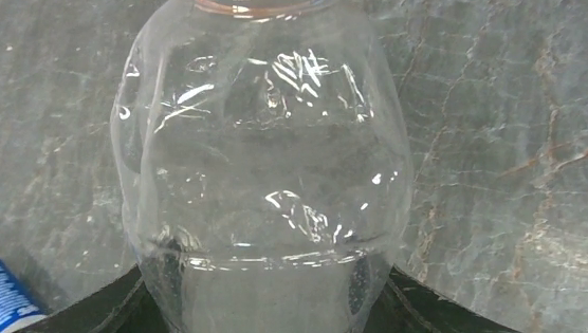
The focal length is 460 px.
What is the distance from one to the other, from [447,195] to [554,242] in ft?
0.19

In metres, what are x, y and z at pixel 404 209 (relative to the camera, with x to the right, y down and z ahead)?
(0.063, 0.025, 0.267)

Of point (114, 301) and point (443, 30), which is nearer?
point (114, 301)

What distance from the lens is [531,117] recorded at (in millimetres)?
260

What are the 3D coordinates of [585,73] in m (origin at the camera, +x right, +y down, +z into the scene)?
(0.158, -0.050, 0.258)

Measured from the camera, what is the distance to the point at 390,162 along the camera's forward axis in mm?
278

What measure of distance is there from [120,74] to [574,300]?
0.35 m

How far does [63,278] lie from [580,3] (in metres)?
0.39

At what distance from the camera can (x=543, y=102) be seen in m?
0.26

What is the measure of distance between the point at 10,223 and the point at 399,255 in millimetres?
321

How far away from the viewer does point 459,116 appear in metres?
0.27

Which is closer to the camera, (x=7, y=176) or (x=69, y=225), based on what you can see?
(x=69, y=225)

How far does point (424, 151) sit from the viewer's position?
274 millimetres

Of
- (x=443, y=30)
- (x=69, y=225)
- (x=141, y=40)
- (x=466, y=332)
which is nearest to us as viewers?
(x=466, y=332)

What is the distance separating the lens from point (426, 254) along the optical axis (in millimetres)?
255

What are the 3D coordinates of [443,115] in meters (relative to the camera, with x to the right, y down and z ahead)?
(0.088, -0.030, 0.277)

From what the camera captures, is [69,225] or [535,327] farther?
[69,225]

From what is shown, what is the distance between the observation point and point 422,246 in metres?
0.26

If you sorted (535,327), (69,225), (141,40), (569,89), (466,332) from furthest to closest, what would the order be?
(141,40) > (69,225) > (569,89) > (535,327) > (466,332)

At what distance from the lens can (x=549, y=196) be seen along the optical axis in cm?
24.4

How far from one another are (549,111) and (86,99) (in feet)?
1.13

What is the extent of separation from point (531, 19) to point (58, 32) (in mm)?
394

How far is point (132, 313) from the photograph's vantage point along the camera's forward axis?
0.09 metres
